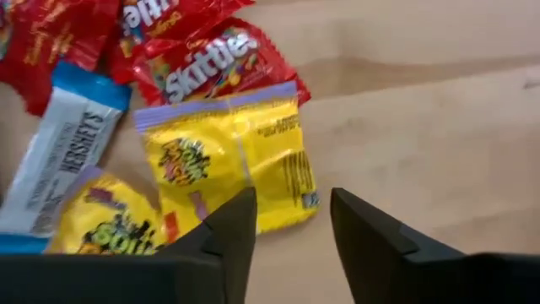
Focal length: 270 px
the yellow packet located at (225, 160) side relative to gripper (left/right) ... left
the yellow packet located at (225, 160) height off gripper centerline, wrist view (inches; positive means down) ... -0.3
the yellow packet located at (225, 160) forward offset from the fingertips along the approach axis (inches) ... 1.1
